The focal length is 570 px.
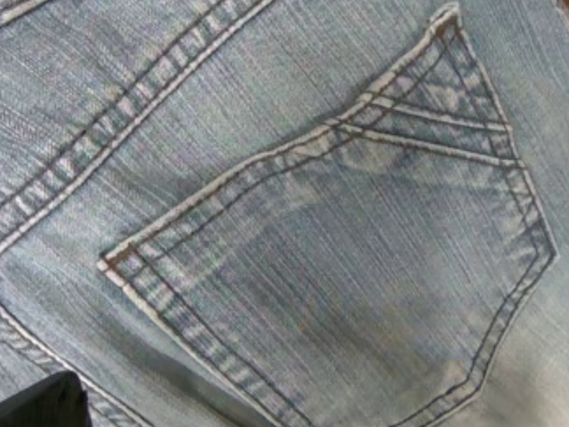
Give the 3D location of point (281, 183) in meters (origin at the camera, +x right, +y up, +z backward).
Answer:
(0.000, 0.011, -0.206)

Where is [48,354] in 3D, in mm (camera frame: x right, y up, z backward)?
(-78, -47, -206)

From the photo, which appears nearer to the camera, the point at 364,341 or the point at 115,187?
the point at 115,187

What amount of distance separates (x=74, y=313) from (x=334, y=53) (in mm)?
124

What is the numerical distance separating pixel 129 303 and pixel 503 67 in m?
0.16

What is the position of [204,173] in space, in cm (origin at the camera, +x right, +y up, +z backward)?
(-2.6, 1.4, -19.9)

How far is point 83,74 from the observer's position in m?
0.18

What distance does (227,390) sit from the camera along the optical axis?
0.22m

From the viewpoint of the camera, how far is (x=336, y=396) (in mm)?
236

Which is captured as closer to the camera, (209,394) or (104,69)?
(104,69)

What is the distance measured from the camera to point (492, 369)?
0.25 meters

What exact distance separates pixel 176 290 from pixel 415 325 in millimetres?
98

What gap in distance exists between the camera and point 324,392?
23.4cm

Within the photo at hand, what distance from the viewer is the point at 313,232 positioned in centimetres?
21.4

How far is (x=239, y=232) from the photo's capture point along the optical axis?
208 millimetres

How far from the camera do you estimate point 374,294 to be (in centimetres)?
22.7

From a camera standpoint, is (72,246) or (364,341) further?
(364,341)

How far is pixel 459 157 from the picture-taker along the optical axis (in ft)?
0.71

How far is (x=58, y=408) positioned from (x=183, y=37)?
127mm

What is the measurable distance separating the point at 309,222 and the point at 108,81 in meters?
0.08

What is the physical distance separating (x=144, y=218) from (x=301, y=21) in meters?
0.08
